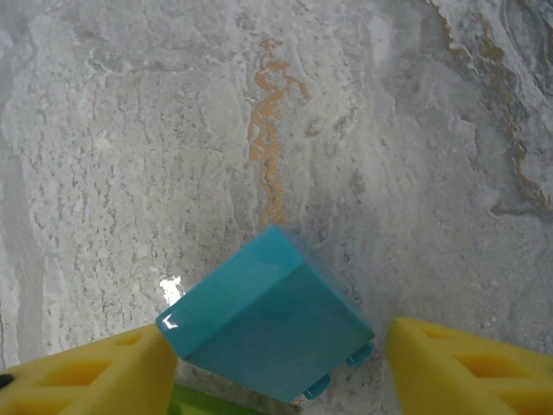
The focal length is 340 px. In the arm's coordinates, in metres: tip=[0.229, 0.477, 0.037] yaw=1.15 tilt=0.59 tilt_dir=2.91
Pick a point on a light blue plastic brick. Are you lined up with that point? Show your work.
Light blue plastic brick: pixel (268, 324)
Where the gripper would land: (281, 335)
Offset right in the picture ≈ 0.001 m
Offset up in the picture ≈ 0.008 m
Picture right, in the arm's axes = (cos(yaw), sin(yaw)) = (cos(1.15), sin(1.15)) = (0.408, 0.913)
Picture up, in the arm's axes = (-sin(yaw), cos(yaw)) = (-0.913, 0.408)
Move = offset right × picture right + offset up × picture up = 0.001 × (0.408, 0.913) + 0.008 × (-0.913, 0.408) = (-0.007, 0.004) m
Goal = tip + move = (0.229, 0.477) + (-0.007, 0.004) = (0.222, 0.481) m
Length of the move = √((-0.007)² + 0.004²) = 0.008 m
Lined up (within 0.02 m)? 0.008 < 0.02, so yes
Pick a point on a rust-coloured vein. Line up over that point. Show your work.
Rust-coloured vein: pixel (272, 130)
Where the gripper would land: (281, 335)
Offset right in the picture ≈ -0.003 m
Offset up in the picture ≈ 0.065 m
Picture right, in the arm's axes = (cos(yaw), sin(yaw)) = (cos(1.15), sin(1.15)) = (0.408, 0.913)
Picture up, in the arm's axes = (-sin(yaw), cos(yaw)) = (-0.913, 0.408)
Move = offset right × picture right + offset up × picture up = -0.003 × (0.408, 0.913) + 0.065 × (-0.913, 0.408) = (-0.061, 0.024) m
Goal = tip + move = (0.229, 0.477) + (-0.061, 0.024) = (0.168, 0.501) m
Length of the move = √((-0.061)² + 0.024²) = 0.066 m
Lined up before moving (within 0.02 m)? 0.066 ≥ 0.02, so no
